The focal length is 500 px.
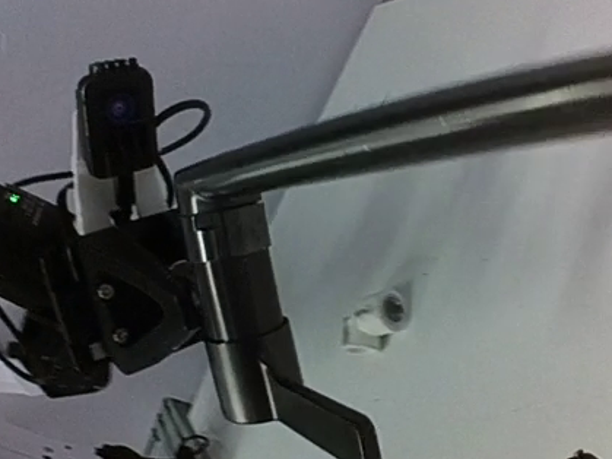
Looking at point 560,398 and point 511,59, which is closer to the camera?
point 560,398

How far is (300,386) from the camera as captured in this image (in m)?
0.140

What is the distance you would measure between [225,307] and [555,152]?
313mm

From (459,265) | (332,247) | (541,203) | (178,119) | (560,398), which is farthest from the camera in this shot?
(178,119)

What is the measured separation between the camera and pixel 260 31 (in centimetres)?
70.3

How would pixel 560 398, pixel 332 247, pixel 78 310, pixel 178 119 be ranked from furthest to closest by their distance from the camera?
pixel 178 119
pixel 332 247
pixel 560 398
pixel 78 310

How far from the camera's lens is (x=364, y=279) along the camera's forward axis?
0.499 metres

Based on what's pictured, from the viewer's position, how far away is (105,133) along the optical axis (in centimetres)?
22.1

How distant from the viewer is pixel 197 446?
63.8 centimetres

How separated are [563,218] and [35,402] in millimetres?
710

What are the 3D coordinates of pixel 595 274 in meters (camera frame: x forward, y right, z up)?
(0.293, 0.190, -0.029)

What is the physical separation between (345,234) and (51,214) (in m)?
0.342

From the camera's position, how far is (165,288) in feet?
0.606

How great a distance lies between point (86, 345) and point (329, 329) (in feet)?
1.056

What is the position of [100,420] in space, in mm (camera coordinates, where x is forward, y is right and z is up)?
(688, -318, -286)

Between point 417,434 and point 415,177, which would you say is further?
point 415,177

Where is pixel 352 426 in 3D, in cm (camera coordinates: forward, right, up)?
(11.4, 1.1, -4.7)

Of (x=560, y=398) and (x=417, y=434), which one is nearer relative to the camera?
(x=560, y=398)

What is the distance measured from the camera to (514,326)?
1.086 feet

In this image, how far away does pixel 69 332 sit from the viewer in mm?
223

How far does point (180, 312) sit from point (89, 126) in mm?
100

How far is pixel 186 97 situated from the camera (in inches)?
26.52

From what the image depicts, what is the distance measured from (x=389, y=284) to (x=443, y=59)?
266 mm
